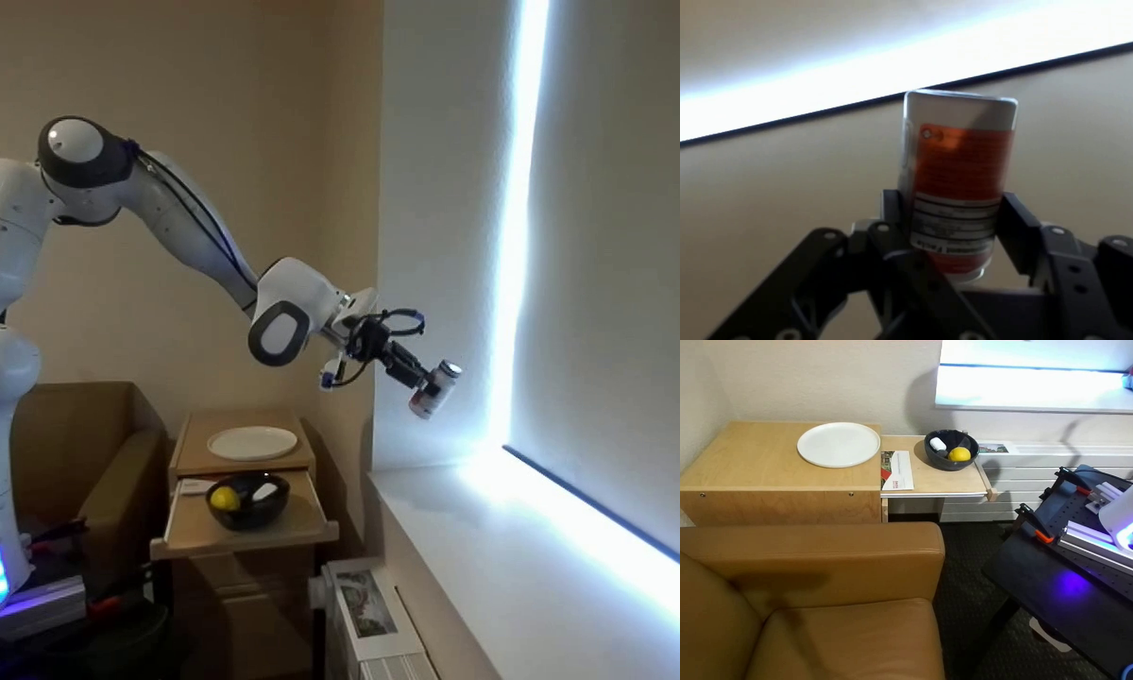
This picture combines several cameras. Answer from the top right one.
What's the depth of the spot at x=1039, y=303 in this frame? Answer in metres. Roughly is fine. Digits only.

0.09

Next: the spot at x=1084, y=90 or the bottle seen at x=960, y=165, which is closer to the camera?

bottle seen at x=960, y=165

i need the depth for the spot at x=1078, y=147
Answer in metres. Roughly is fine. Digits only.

0.49

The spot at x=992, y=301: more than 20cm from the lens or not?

nope

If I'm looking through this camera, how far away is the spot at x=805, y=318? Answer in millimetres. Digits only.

89

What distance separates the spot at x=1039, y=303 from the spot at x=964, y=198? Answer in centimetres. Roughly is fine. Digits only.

5

